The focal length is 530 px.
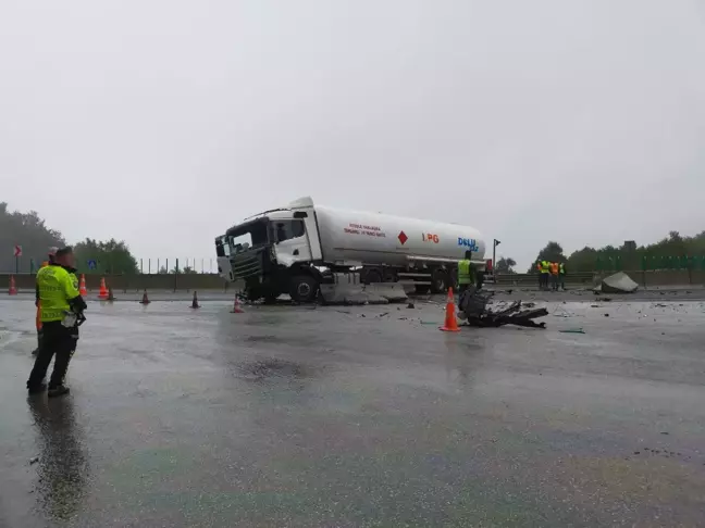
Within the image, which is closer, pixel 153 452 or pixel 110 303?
pixel 153 452

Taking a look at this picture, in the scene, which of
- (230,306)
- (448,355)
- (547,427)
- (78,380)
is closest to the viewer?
(547,427)

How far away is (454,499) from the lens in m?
2.73

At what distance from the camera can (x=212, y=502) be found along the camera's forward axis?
271cm

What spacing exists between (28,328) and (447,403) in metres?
9.58

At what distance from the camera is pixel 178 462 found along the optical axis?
326cm

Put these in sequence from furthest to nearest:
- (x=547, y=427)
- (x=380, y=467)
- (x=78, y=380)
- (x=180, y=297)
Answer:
1. (x=180, y=297)
2. (x=78, y=380)
3. (x=547, y=427)
4. (x=380, y=467)

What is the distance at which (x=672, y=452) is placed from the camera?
11.2ft

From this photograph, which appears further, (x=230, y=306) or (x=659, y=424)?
(x=230, y=306)

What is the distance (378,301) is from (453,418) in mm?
15584

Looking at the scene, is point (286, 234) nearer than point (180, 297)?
Yes

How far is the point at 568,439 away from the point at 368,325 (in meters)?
7.91

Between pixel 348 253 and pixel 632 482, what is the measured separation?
17719mm

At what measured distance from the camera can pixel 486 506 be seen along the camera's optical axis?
104 inches

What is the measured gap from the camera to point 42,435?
151 inches

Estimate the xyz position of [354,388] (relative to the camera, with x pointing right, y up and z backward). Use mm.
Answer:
(16, -1227, -5242)

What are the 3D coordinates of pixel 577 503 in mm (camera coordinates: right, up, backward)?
(1128, -1205, -2672)

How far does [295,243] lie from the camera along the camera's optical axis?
18375 millimetres

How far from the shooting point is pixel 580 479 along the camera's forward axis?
117 inches

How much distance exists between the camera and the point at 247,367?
6.35 metres

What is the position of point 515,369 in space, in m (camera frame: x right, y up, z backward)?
(1.90, -1.24, -6.22)

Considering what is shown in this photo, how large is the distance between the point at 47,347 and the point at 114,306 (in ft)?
43.9

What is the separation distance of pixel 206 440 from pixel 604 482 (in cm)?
250
